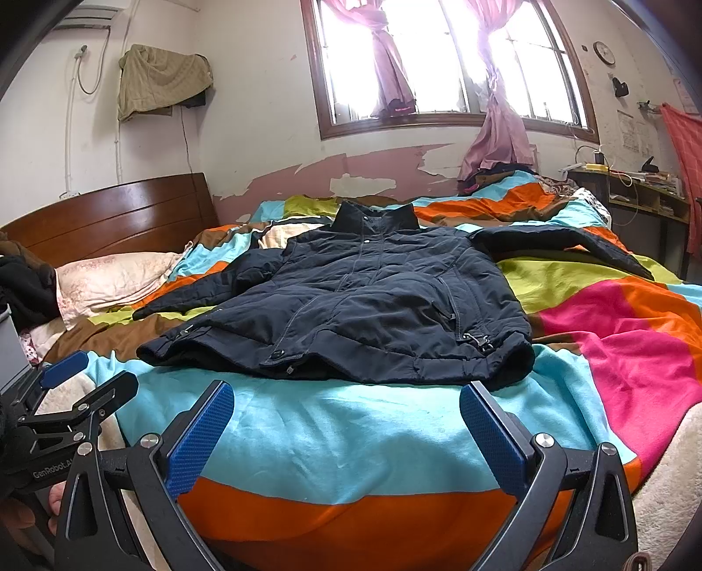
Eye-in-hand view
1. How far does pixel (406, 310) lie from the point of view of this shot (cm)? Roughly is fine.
Maybe 30 centimeters.
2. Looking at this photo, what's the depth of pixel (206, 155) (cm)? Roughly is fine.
Around 147 centimeters.
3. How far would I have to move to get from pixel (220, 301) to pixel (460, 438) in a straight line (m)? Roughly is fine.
~0.58 meters
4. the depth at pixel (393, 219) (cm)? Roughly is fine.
73 centimeters from the camera.
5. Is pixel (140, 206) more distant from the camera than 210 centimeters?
No.
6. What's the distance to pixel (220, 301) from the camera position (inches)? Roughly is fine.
23 inches from the camera.
